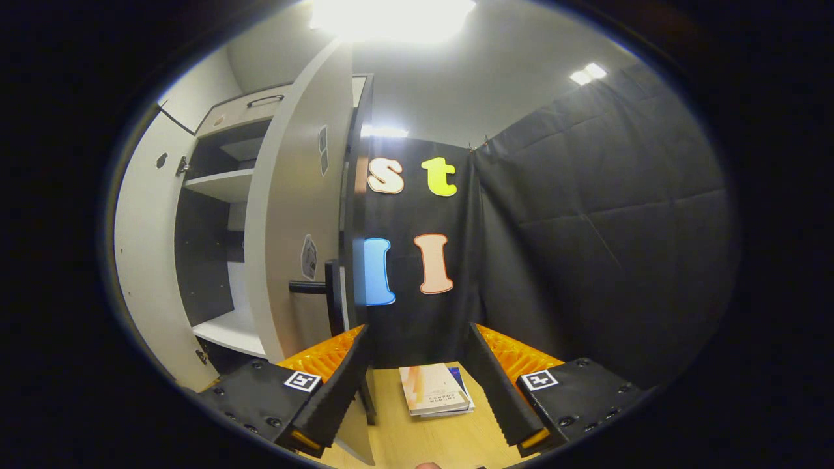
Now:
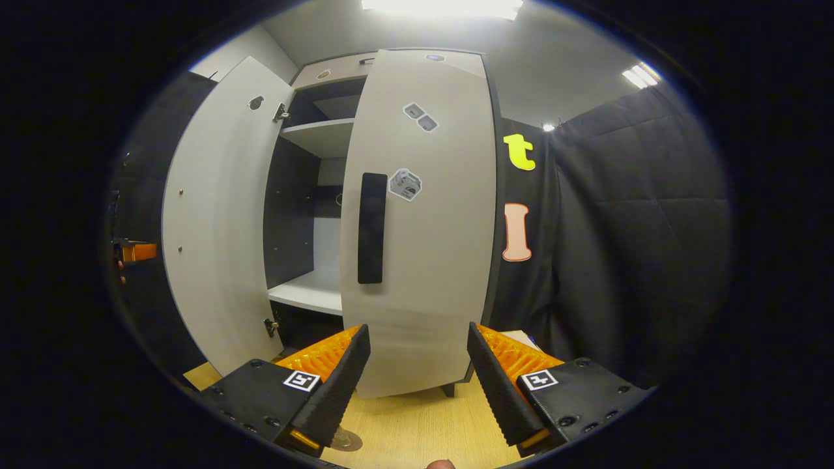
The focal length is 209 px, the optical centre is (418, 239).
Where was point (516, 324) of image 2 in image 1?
[449, 355]
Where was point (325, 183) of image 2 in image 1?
[234, 228]
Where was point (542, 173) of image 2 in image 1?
[465, 197]
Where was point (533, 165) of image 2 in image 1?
[454, 189]
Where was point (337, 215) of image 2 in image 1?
[243, 259]
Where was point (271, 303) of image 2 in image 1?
[197, 338]
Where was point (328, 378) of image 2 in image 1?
on the gripper
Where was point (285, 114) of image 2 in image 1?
[187, 167]
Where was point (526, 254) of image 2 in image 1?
[447, 285]
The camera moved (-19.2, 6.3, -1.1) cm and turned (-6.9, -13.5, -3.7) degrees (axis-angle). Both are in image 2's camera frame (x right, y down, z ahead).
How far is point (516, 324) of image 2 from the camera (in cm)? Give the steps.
In image 1: (449, 355)
Lens distortion: too large to triangulate
Depth ~ 99.4 cm
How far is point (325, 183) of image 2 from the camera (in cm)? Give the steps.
In image 1: (234, 228)
Lens distortion: too large to triangulate
Depth ~ 63.5 cm
